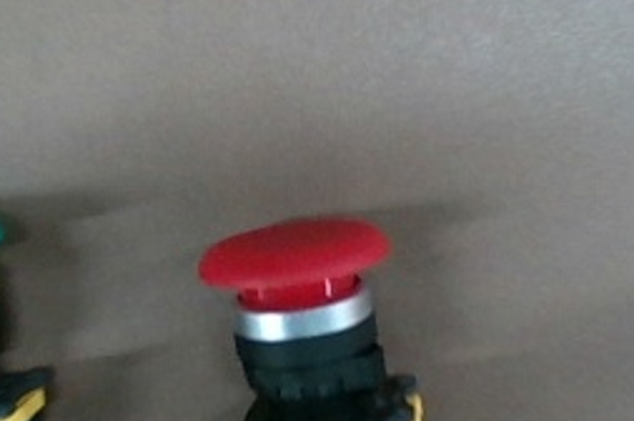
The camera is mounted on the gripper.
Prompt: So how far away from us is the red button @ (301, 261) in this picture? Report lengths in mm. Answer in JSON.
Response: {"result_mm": 194}

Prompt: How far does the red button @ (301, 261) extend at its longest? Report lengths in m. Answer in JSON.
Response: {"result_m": 0.038}

